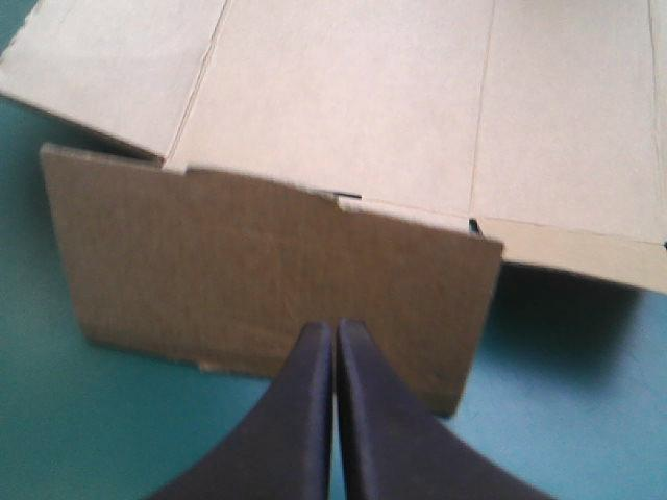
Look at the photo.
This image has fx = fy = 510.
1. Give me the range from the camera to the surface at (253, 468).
65 mm
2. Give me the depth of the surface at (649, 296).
263 mm
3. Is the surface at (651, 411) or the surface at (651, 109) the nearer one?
the surface at (651, 411)
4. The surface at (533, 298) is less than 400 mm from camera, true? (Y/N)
Y
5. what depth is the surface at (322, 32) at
348 mm
